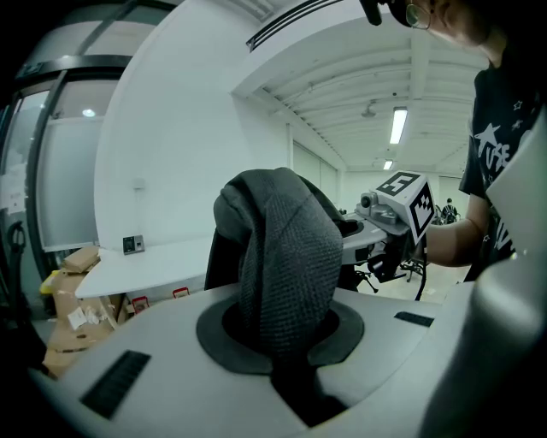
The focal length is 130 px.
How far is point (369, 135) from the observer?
231.6 cm

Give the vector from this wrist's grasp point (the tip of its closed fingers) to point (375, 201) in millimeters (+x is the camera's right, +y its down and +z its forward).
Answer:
(142, -77, 53)

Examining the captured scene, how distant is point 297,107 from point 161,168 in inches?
86.20

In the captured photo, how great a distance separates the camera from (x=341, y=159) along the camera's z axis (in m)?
4.355

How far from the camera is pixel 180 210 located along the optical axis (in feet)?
3.278

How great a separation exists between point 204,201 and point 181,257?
65.4 cm

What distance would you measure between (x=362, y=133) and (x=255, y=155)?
2607mm

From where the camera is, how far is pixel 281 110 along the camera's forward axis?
162.9cm

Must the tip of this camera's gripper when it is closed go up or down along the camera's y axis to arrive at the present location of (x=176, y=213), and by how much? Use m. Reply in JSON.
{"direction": "up", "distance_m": 0.088}

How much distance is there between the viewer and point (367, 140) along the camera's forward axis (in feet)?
8.482

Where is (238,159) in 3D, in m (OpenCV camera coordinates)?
(-0.430, -0.679, 1.406)

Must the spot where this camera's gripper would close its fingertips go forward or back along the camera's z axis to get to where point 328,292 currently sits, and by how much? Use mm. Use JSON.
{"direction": "back", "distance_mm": 47}

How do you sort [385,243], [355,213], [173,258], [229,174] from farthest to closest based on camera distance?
[229,174], [173,258], [355,213], [385,243]

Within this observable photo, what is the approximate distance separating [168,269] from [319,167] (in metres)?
3.970

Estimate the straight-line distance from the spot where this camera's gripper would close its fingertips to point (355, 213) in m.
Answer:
0.172

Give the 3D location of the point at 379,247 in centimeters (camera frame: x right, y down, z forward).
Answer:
(14.0, 4.1, 14.2)

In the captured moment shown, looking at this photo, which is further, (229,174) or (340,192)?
(340,192)

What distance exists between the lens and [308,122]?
7.362 feet

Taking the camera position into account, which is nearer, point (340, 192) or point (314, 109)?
point (314, 109)

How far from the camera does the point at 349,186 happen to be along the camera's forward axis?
481.1 centimetres

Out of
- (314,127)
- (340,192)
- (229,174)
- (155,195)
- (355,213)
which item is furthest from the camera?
(340,192)

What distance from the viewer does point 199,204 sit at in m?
1.130

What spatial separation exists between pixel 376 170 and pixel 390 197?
18.932ft

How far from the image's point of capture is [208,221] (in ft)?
3.959

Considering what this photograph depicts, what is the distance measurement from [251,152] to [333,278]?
174.2 centimetres

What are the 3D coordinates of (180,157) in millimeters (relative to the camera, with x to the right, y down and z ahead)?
(-839, -533, 941)

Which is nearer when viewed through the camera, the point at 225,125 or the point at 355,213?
the point at 355,213
